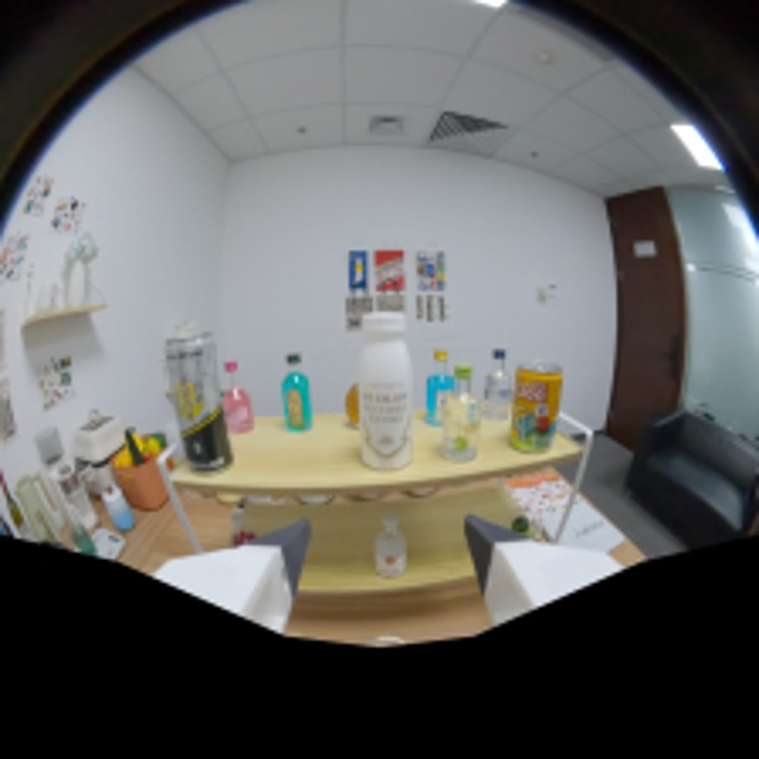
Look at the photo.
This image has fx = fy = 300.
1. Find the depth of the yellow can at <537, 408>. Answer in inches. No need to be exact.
11
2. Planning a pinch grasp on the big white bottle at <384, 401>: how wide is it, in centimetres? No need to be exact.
5
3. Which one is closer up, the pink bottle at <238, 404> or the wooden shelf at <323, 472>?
wooden shelf
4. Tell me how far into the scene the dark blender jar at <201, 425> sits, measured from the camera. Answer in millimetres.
251
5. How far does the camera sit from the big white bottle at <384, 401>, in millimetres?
264
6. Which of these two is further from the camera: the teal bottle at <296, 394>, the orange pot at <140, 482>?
orange pot
